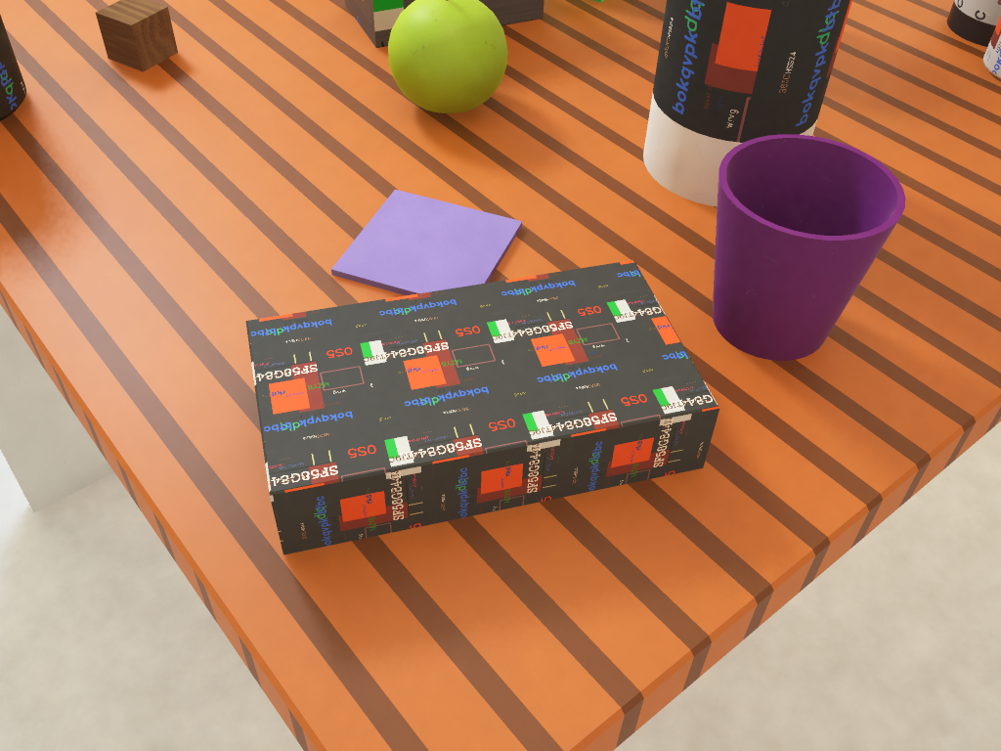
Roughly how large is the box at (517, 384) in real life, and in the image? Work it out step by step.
True size ≈ 16.6 cm
Edge pixels: (262, 438), (686, 350)
Apparent size = √((686 − 262)² + (438 − 350)²) = 433 px
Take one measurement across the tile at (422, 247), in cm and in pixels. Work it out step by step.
True size ≈ 7.2 cm
Edge pixels: (361, 232), (496, 266)
Apparent size = √((496 − 361)² + (266 − 232)²) = 139 px
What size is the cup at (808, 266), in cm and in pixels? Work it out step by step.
True size ≈ 9.7 cm
Edge pixels: (804, 356), (814, 136)
Apparent size = √((814 − 804)² + (356 − 136)²) = 220 px
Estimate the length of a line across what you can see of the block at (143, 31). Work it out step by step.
True size ≈ 4.2 cm
Edge pixels: (105, 43), (171, 24)
Apparent size = √((171 − 105)² + (43 − 24)²) = 69 px
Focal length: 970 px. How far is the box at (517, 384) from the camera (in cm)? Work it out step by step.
Depth = focal length × true size / apparent size = 970 × 16.6 / 433 = 37.2 cm
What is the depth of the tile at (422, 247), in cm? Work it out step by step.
Depth = focal length × true size / apparent size = 970 × 7.2 / 139 = 50.2 cm
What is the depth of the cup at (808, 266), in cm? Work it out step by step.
Depth = focal length × true size / apparent size = 970 × 9.7 / 220 = 42.8 cm
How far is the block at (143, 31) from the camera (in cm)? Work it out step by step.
Depth = focal length × true size / apparent size = 970 × 4.2 / 69 = 59.0 cm
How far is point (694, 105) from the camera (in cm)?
48.5
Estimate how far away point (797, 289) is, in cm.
39.8
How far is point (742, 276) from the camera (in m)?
0.41
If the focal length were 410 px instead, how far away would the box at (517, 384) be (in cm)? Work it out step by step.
Depth = focal length × true size / apparent size = 410 × 16.6 / 433 = 15.7 cm
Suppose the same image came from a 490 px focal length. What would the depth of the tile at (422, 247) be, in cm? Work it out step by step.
Depth = focal length × true size / apparent size = 490 × 7.2 / 139 = 25.4 cm
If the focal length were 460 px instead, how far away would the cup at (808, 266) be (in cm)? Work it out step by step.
Depth = focal length × true size / apparent size = 460 × 9.7 / 220 = 20.3 cm
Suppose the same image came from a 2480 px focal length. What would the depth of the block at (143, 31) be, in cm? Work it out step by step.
Depth = focal length × true size / apparent size = 2480 × 4.2 / 69 = 151.0 cm
